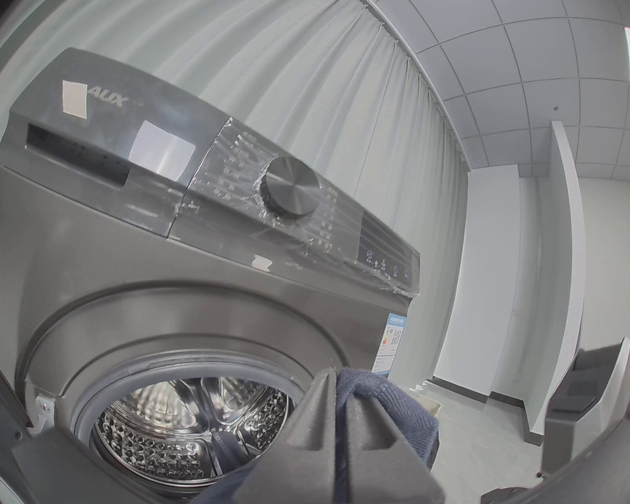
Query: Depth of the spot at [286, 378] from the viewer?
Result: Maybe 0.208 m.
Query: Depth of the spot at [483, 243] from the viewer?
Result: Maybe 1.942 m.
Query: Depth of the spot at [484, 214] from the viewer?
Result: Maybe 2.000 m.
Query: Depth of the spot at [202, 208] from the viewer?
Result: Maybe 0.150 m.
